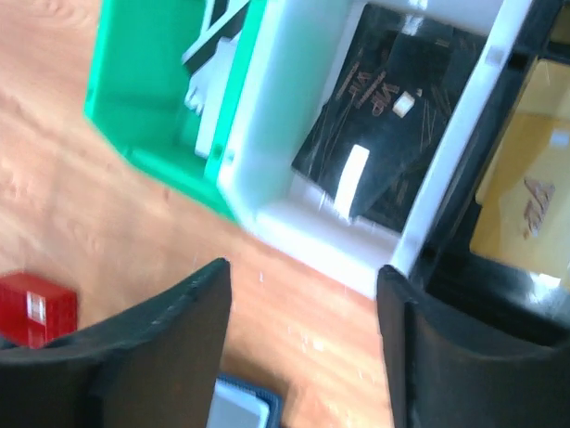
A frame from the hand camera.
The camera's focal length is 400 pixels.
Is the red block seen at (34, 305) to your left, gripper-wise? yes
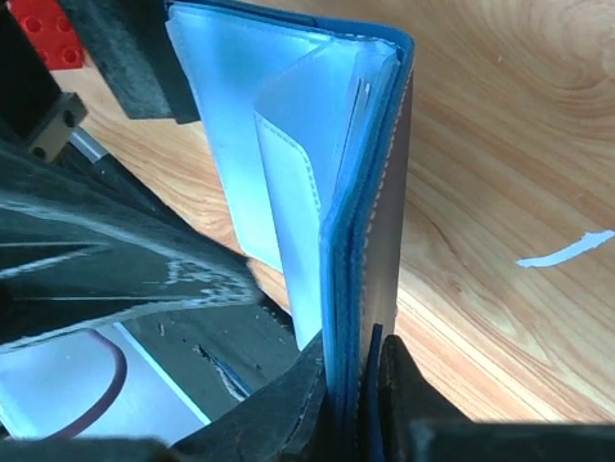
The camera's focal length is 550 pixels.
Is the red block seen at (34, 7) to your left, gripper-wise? yes
